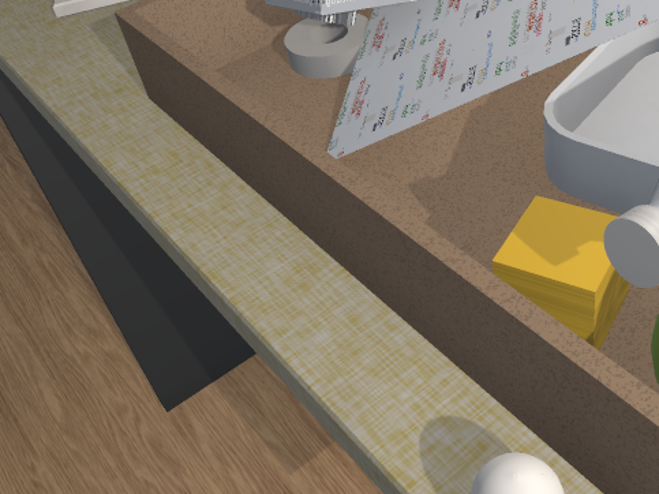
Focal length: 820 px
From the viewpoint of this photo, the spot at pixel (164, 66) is 575 millimeters away.
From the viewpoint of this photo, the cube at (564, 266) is 374 millimeters away.
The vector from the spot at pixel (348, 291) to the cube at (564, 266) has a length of 135 millimeters.
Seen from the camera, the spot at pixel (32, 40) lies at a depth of 776 millimeters.
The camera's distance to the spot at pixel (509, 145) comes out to 529 millimeters.
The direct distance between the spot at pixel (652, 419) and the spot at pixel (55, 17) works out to 697 millimeters.
